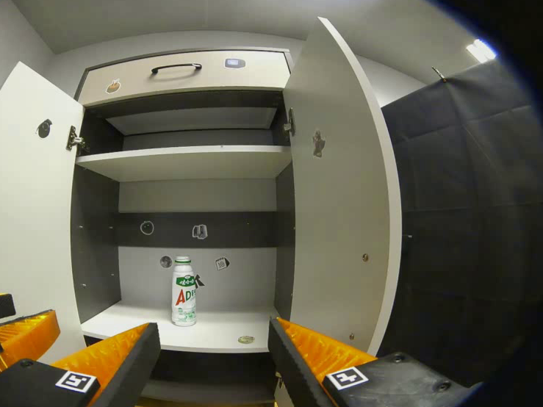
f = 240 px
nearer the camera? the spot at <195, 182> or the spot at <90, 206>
The spot at <90, 206>.
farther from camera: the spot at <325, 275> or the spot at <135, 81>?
The spot at <135, 81>.
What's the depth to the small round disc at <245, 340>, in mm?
425 mm.
